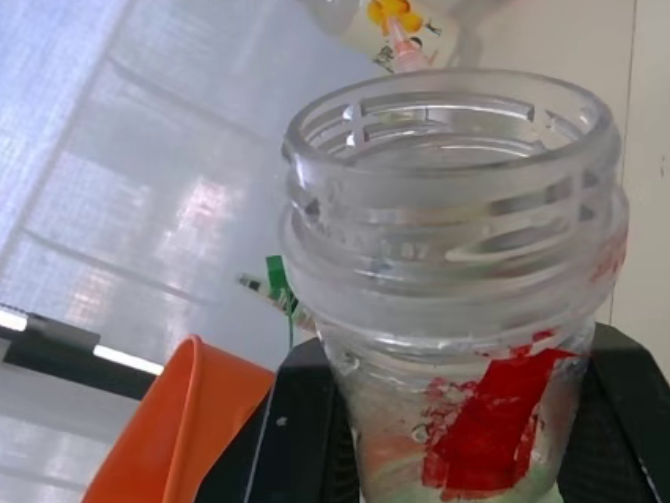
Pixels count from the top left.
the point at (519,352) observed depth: 6 centimetres
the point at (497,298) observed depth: 6 centimetres
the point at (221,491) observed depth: 6 centimetres
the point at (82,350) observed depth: 65 centimetres
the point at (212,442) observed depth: 26 centimetres
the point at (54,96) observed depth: 75 centimetres
